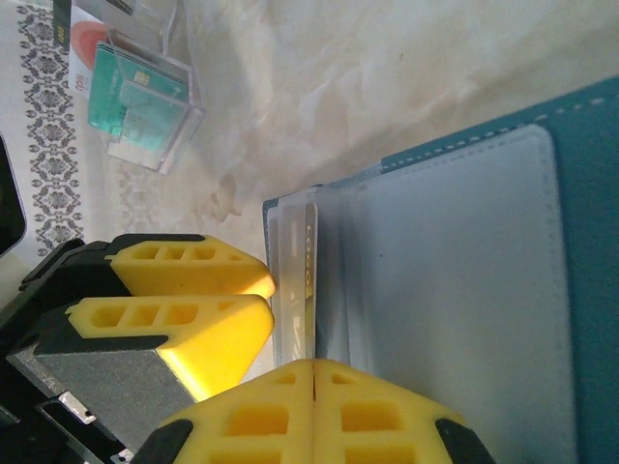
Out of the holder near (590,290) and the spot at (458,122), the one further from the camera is the spot at (458,122).
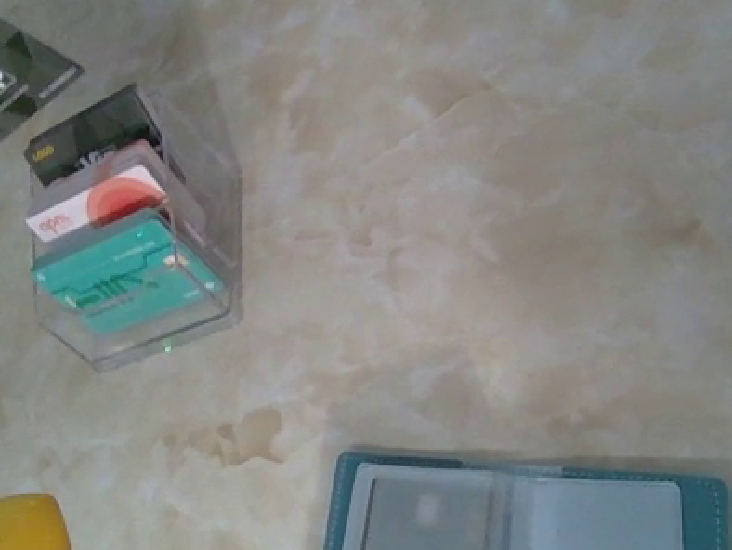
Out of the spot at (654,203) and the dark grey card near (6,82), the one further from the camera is the dark grey card near (6,82).
